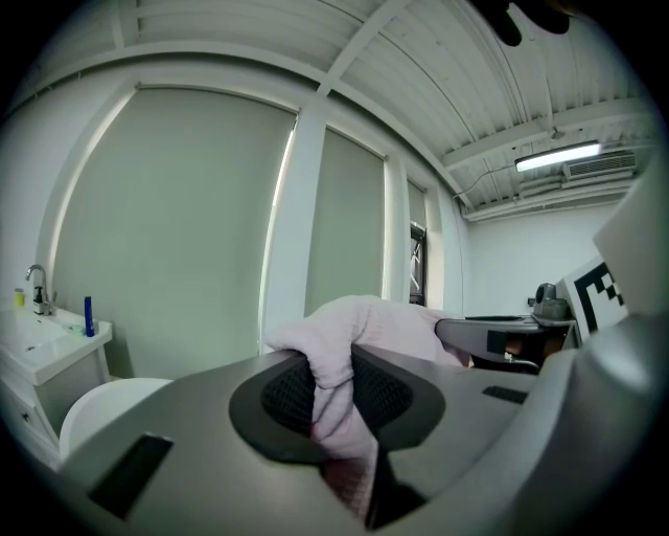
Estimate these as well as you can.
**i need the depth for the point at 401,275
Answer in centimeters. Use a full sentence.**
The point at 401,275 sits 125.3 cm from the camera.

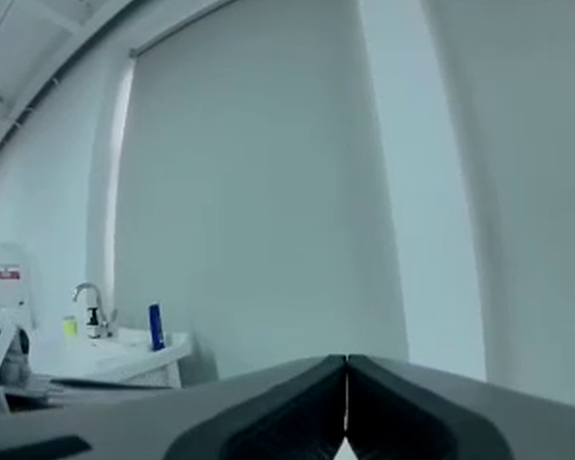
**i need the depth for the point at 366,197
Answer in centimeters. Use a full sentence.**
The point at 366,197 sits 96.5 cm from the camera.

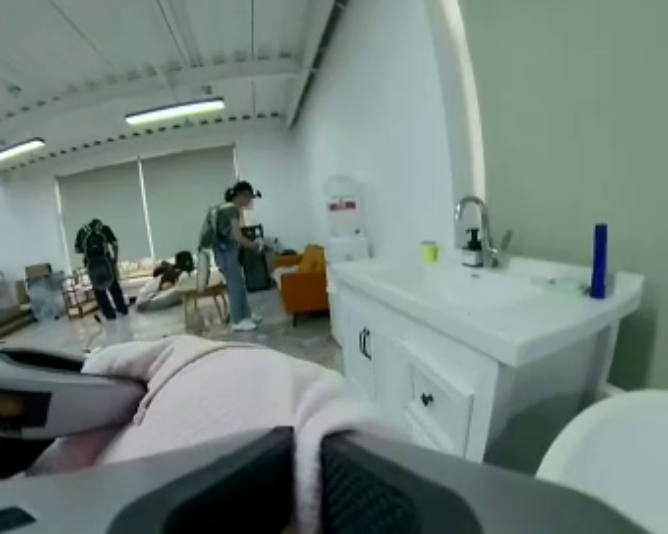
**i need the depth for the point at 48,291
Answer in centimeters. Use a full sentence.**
The point at 48,291 sits 353.8 cm from the camera.

